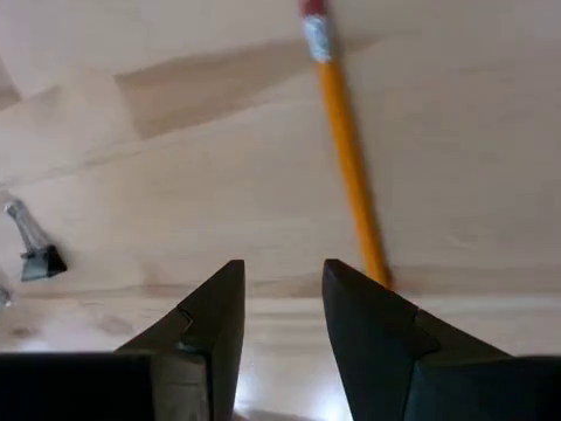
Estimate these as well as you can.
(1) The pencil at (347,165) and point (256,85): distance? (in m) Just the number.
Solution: 0.048
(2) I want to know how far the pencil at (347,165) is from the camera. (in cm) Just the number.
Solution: 15.0
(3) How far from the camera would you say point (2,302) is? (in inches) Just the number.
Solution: 12.2
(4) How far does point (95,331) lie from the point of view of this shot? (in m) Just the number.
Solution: 0.276
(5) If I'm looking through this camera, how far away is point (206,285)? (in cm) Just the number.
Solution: 8.5
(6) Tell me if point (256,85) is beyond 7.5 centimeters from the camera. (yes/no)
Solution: yes
